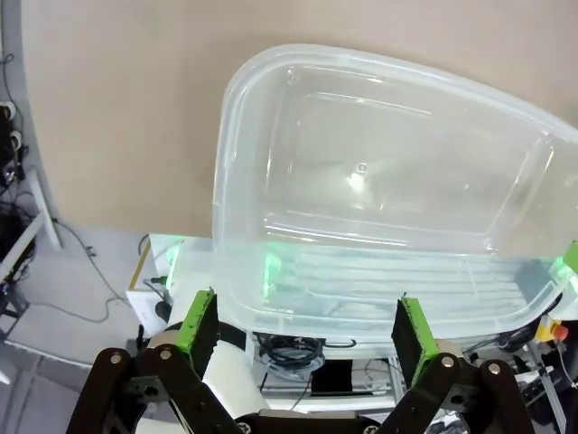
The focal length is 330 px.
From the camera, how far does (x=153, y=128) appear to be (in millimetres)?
252

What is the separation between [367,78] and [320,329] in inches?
8.09

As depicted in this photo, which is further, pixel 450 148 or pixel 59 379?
pixel 59 379

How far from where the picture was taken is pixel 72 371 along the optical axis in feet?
8.08

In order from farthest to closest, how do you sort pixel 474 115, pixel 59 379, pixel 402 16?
pixel 59 379 > pixel 474 115 > pixel 402 16

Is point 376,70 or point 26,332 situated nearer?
point 376,70

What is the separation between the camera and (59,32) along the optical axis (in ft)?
0.62

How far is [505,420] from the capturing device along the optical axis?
64mm

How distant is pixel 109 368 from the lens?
84 mm

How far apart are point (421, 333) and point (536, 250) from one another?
1.213 feet

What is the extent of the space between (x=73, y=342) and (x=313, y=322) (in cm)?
267.1

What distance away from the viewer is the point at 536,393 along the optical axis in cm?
75.2

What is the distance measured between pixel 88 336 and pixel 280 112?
250.5 centimetres

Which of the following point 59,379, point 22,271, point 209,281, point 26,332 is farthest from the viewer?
point 59,379

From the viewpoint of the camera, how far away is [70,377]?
2.42m

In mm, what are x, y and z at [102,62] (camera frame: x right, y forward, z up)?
(-151, 213, 128)

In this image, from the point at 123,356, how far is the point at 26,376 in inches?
142.75

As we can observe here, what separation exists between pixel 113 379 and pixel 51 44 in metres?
0.27

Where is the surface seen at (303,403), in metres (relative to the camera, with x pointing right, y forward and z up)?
(0.035, 0.692, -0.428)

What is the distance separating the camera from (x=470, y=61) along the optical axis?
215mm

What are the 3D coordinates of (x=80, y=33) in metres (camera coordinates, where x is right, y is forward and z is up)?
(-0.168, 0.195, 0.152)

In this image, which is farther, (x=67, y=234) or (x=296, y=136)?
(x=67, y=234)

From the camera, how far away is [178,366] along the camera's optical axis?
0.09 meters
